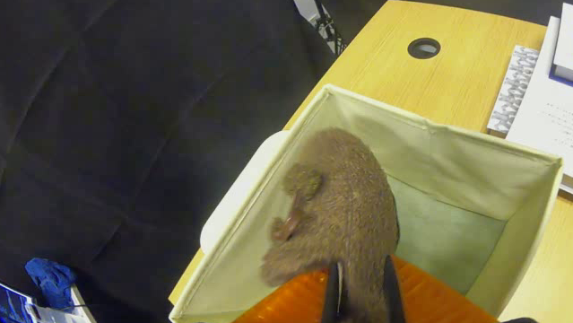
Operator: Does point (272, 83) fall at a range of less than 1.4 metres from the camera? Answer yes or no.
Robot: yes
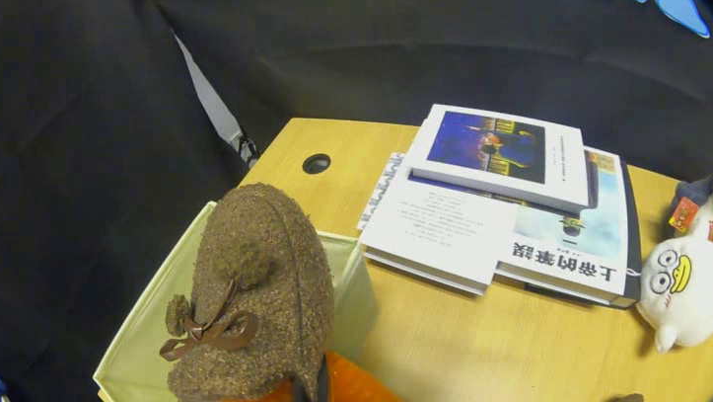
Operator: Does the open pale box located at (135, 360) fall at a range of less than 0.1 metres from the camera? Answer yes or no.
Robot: no
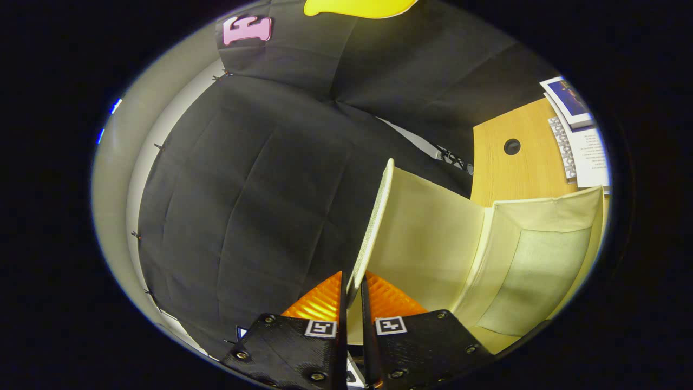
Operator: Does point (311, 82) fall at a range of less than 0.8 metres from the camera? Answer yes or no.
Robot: yes
